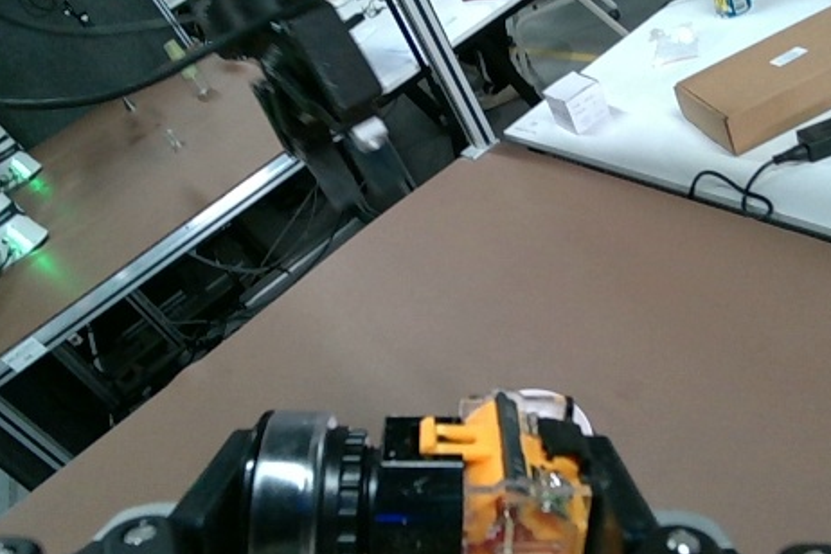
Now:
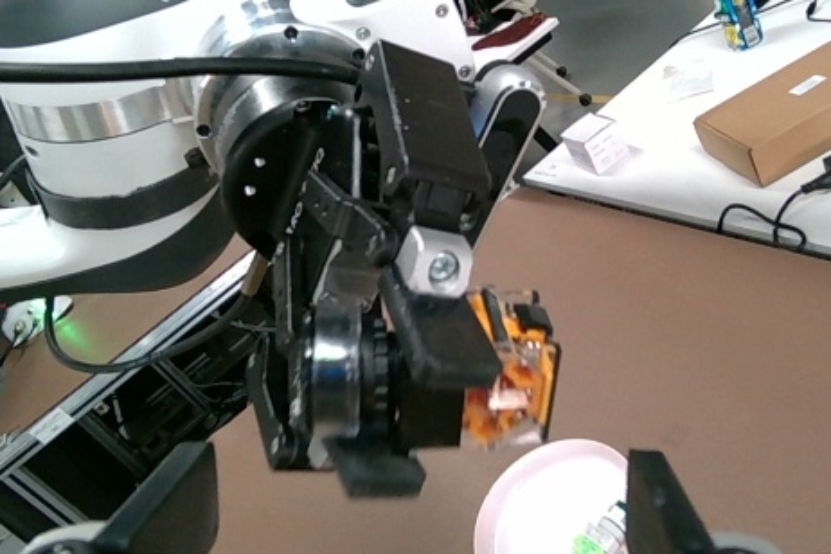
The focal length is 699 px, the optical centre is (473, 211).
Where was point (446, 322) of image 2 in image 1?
moved
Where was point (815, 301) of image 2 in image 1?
[775, 269]
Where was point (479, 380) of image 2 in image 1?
moved
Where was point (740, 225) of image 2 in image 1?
[710, 192]
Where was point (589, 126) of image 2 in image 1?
[571, 85]
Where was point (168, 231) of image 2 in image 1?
moved
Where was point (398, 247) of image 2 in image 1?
moved
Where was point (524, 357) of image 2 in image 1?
moved
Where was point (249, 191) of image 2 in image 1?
moved
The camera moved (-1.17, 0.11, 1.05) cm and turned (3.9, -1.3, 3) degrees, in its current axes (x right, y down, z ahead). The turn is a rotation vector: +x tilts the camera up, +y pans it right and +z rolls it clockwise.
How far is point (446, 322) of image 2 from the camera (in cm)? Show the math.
In image 1: it moved, so can't triangulate
Estimated depth ≈ 20.1 cm
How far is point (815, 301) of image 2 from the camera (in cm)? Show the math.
In image 1: (775, 269)
Lens distortion: small
Corrected for the turn = (775, 269) rotated by (-3.9, 1.3, -3) degrees = (800, 301)
Shift in x = 800 − 815 = -15 px
Pixels from centre = 800 − 473 = 327 px
Depth = (focal length × move right − pixels from centre × move ahead) ÷ shift = (699 × (-1.17) − 327 × 1.05) ÷ (-15) = (-817.83 − 343.35) ÷ (-15) = -1161.18 ÷ (-15) = 77.4 cm
